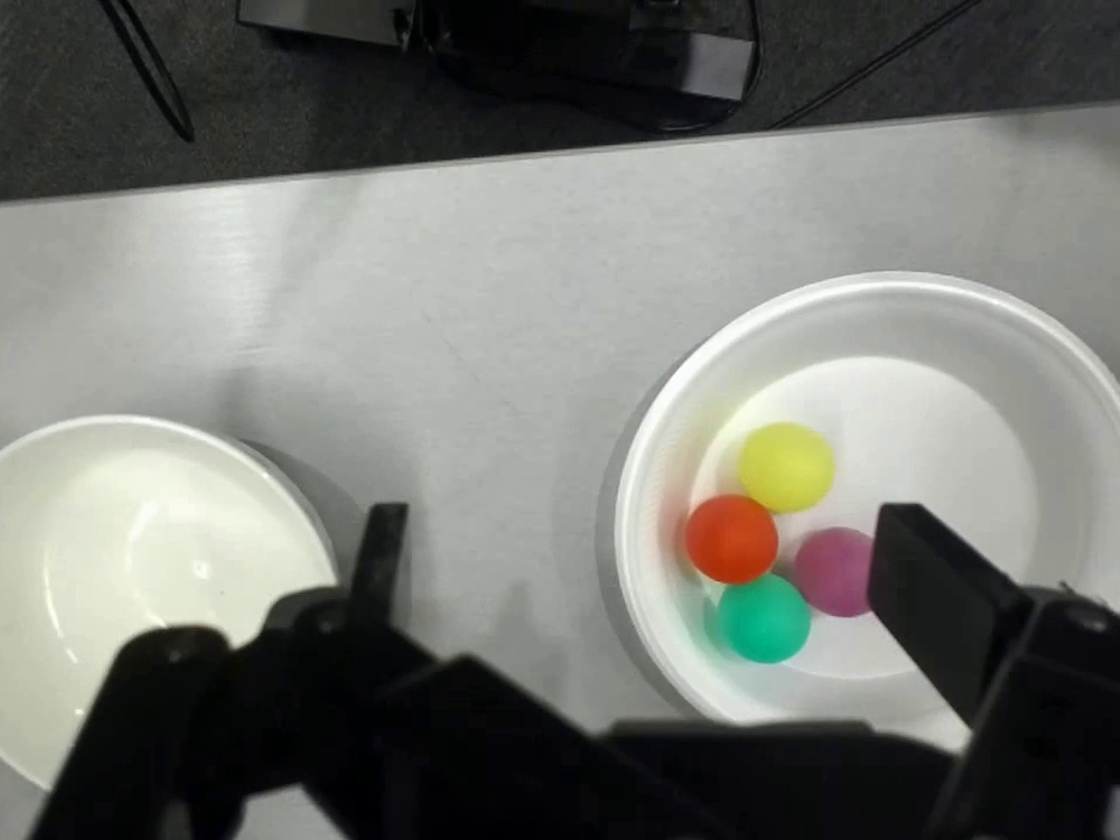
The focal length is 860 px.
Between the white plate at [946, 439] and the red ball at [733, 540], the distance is 11.3 cm.
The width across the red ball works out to 3.9 cm.
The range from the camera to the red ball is 36.1 cm.
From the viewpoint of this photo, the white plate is 38.4 cm away.
